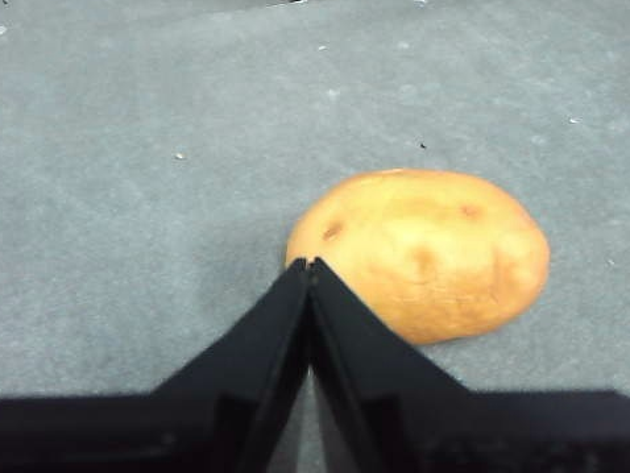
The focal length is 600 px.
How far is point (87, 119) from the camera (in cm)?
33.3
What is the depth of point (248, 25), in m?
0.42
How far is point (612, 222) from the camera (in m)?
0.28
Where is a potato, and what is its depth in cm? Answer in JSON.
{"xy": [423, 250], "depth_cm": 19.2}
